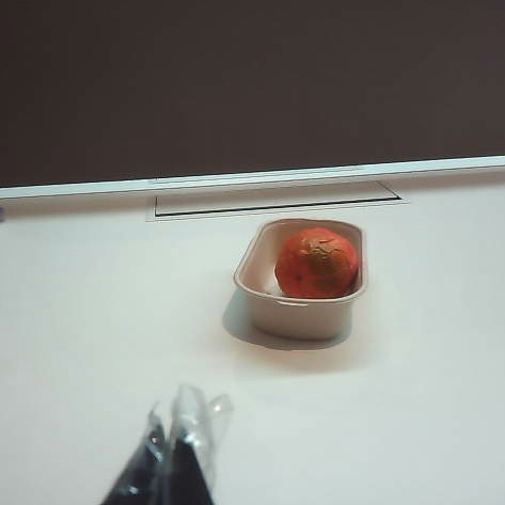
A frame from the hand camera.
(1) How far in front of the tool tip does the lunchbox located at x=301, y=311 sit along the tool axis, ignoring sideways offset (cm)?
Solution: 25 centimeters.
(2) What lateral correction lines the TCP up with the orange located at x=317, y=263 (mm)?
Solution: Right: 96 millimeters.
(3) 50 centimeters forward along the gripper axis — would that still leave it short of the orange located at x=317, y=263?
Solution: No.
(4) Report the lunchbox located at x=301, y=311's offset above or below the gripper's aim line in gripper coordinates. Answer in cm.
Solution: Down: 15 centimeters.
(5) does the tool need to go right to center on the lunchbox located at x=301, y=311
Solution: Yes.
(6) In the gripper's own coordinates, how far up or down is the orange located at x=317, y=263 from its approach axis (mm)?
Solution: Down: 134 millimeters.
